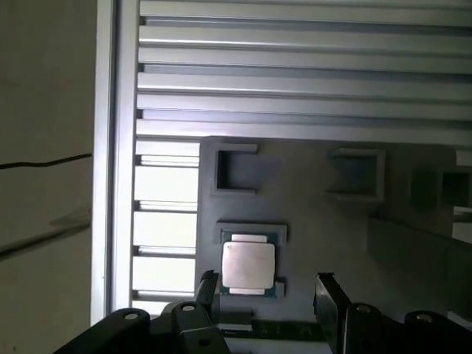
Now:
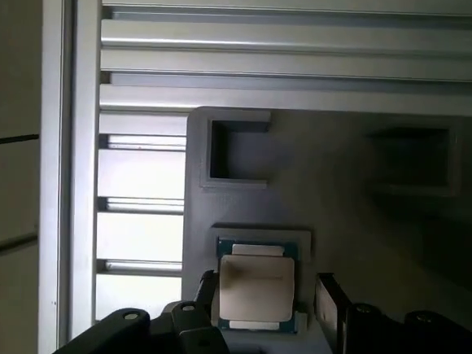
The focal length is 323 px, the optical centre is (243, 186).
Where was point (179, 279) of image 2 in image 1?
[193, 260]
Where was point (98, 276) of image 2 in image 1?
[134, 258]
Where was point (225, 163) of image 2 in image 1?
[227, 177]
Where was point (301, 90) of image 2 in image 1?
[281, 124]
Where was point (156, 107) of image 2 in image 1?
[177, 135]
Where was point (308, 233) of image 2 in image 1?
[285, 226]
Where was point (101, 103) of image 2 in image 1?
[137, 133]
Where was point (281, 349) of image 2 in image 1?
[267, 310]
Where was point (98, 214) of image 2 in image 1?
[135, 213]
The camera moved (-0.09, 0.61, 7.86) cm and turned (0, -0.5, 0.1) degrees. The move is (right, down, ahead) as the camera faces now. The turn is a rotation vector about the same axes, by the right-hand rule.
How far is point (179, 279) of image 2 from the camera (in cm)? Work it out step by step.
Match in image 1: (193, 260)
Lens distortion: small
Without the rotation = (193, 260) rotated by (0, 0.5, -0.1) degrees = (196, 260)
Disparity in y = 260 - 279 = -19 px
Pixels from centre = 260 - 186 = 74 px
Depth = (focal length * move down - pixels from centre * move ahead) / disparity = (323 * 0.61 - 74 * 7.86) / (-19) = (197.03 - 581.64) / (-19) = -384.61 / (-19) = 20.2 cm
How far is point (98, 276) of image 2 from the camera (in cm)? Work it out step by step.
Match in image 1: (134, 258)
Lens distortion: small
Without the rotation = (134, 258) rotated by (0, 0.5, -0.1) degrees = (137, 258)
Disparity in x = 137 - 98 = 39 px
Pixels from centre = 137 - 243 = -106 px
Depth = (focal length * move right - pixels from centre * move ahead) / disparity = (323 * (-0.09) - (-106) * 7.86) / 39 = (-29.07 - (-833.16)) / 39 = 804.09 / 39 = 20.6 cm
